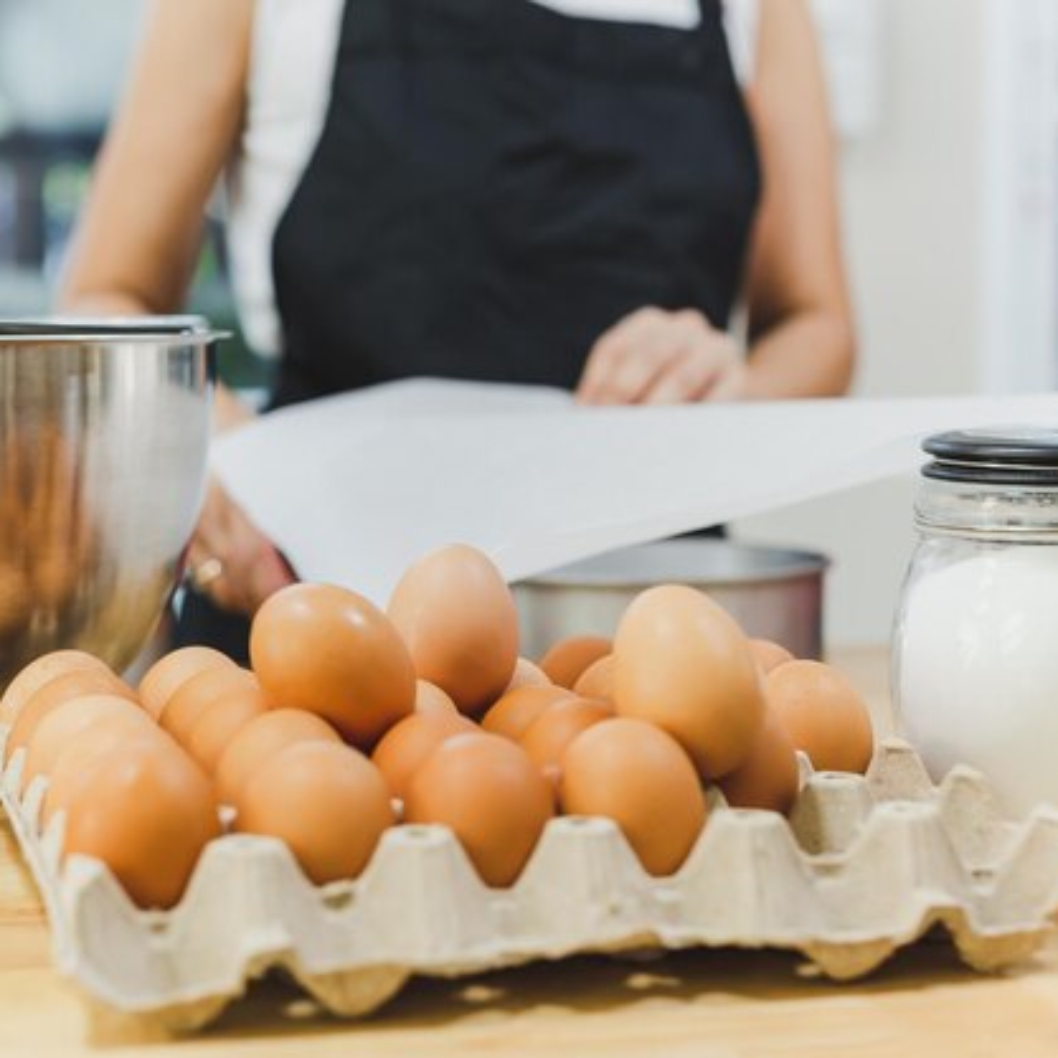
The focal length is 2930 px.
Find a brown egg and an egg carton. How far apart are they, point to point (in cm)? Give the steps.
Brown egg: pixel (688, 676), depth ≈ 88.2 cm
Egg carton: pixel (564, 894), depth ≈ 83.3 cm
Difference across the image ≈ 7.2 cm
Depth difference = 88.2 - 83.3 = 4.9 cm
Distance = √(difference across the image² + depth difference²) = √(7.2² + 4.9²) = 8.7 cm
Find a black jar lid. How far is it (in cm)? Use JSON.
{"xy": [1054, 455], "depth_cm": 93.8}
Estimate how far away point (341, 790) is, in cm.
84.0
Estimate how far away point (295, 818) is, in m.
0.837
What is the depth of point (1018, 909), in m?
0.865
